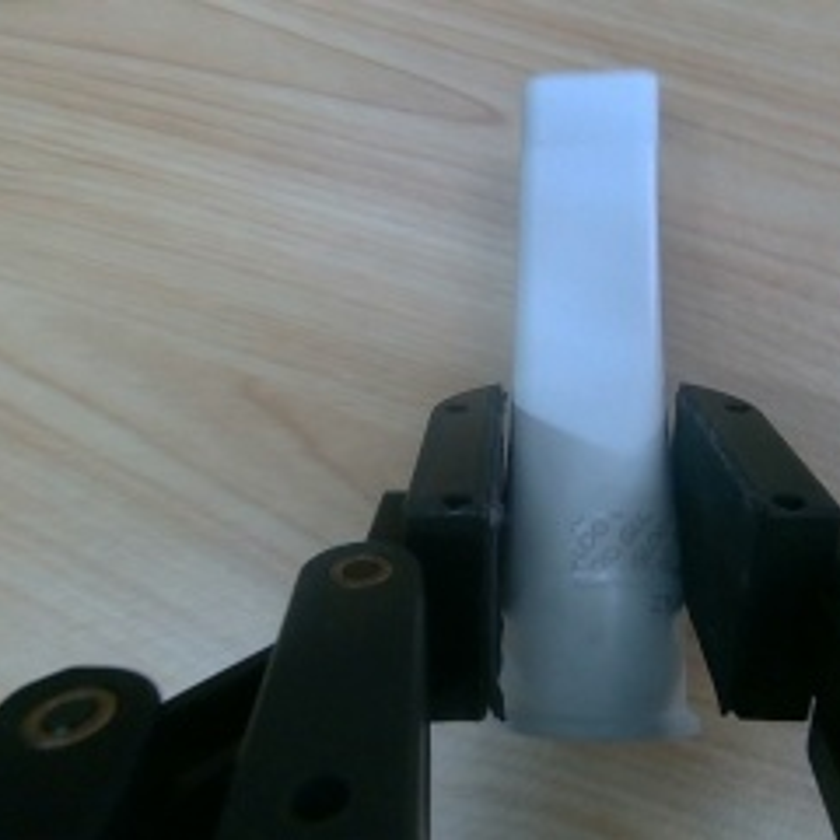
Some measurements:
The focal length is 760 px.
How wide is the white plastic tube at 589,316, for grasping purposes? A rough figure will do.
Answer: 0.02 metres.
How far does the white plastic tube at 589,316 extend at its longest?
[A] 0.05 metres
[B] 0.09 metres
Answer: B
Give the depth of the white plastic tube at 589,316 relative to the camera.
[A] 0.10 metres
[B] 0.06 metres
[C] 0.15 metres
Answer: A
